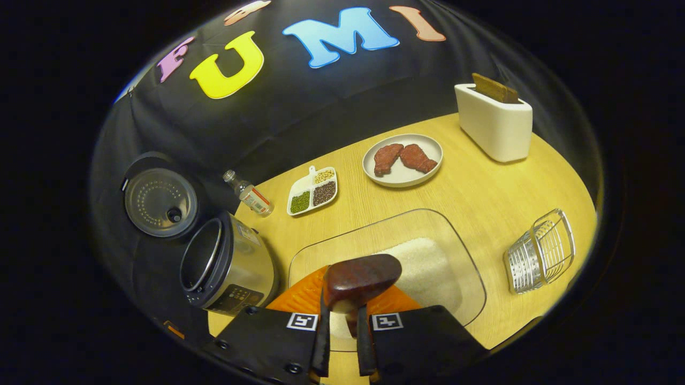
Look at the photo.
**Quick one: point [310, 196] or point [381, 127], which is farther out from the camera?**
Point [381, 127]

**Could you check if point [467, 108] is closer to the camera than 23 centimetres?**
Nope

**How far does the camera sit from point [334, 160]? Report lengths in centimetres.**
60.4 centimetres

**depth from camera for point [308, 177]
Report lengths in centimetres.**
56.0 centimetres

